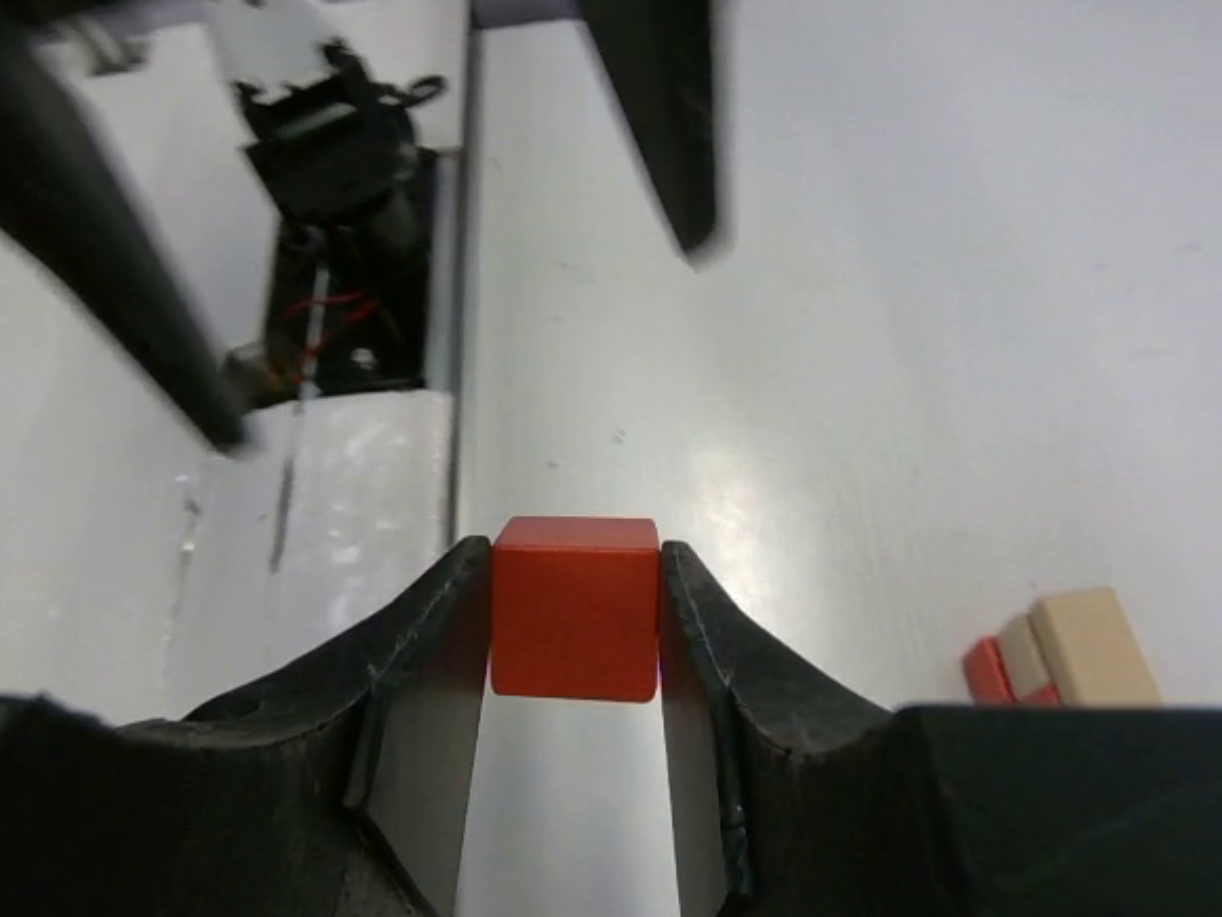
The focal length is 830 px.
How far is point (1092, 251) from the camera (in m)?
0.493
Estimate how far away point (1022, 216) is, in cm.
51.2
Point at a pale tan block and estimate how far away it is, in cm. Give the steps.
Pixel: (1081, 629)
Endpoints: (1052, 673), (1133, 638)
Size in the image = sqrt((1133 - 1052)^2 + (673 - 638)^2) = 88 px
Actual size ≈ 3.3 cm
Distance from the camera = focal length * actual size / size in the image = 830 * 3.3 / 88 = 31.1 cm
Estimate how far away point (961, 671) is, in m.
0.383
